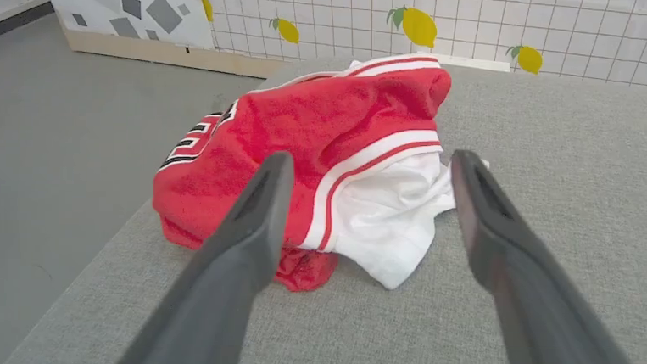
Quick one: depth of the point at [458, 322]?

0.229 meters.

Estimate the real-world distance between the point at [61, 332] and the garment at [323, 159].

0.179 meters.

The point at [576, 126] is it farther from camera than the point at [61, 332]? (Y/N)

Y.

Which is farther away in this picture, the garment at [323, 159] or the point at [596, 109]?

The point at [596, 109].

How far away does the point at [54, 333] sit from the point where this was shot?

0.253 meters.

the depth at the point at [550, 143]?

0.332 meters.

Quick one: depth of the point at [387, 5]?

0.926 meters.

